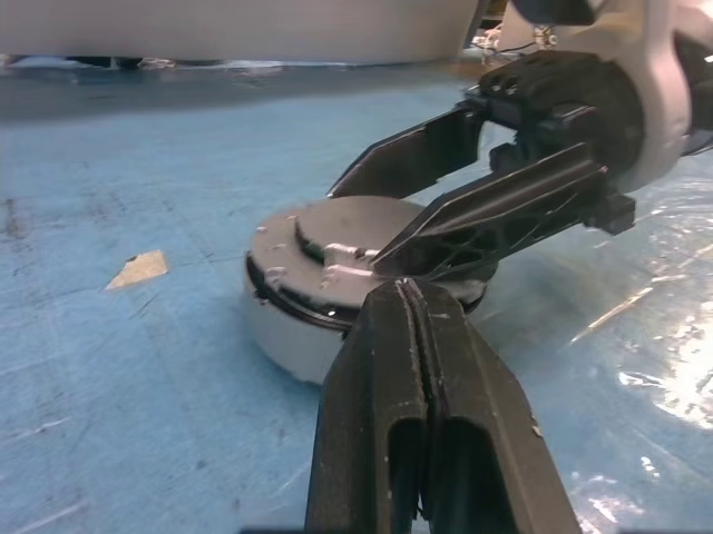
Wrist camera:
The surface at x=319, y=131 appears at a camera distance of 16.8 in.
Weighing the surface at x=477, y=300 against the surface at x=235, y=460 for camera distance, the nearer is the surface at x=235, y=460.
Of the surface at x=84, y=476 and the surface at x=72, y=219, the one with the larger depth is the surface at x=72, y=219.
